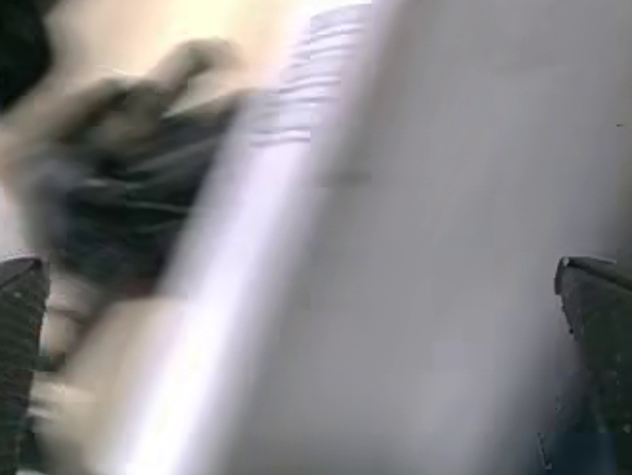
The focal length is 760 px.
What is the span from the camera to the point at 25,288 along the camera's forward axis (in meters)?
0.092

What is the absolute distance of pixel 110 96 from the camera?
0.225 meters

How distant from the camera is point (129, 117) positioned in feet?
0.741

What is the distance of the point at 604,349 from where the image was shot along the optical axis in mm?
97

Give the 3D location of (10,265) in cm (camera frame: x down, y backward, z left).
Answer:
(0.4, -9.4, 3.9)

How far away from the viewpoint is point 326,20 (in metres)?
0.149

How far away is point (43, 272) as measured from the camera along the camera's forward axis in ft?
0.331

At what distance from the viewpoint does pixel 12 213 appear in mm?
227

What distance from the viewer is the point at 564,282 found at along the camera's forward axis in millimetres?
110

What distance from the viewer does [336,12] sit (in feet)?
0.484
